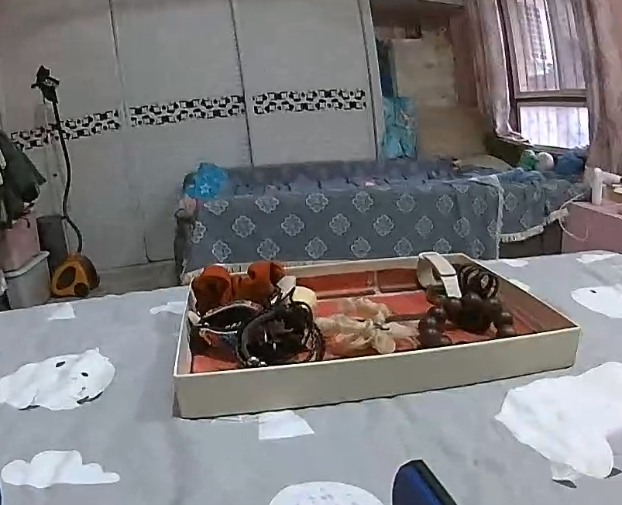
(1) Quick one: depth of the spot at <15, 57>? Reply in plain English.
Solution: The photo places the spot at <15, 57> at a depth of 301.8cm.
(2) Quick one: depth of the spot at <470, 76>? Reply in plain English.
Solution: The photo places the spot at <470, 76> at a depth of 375.7cm.
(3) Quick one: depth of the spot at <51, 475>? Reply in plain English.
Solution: The photo places the spot at <51, 475> at a depth of 23.6cm.
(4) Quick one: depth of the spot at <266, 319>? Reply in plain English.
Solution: The photo places the spot at <266, 319> at a depth of 37.9cm.
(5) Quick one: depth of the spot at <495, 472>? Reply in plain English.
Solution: The photo places the spot at <495, 472> at a depth of 24.3cm.
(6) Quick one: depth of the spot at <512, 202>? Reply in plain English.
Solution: The photo places the spot at <512, 202> at a depth of 193.4cm.
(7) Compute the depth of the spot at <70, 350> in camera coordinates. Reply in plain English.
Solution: The distance from the camera to the spot at <70, 350> comes out to 41.2cm.
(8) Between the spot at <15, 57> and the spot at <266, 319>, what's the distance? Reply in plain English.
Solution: The distance of the spot at <15, 57> from the spot at <266, 319> is about 378.6cm.
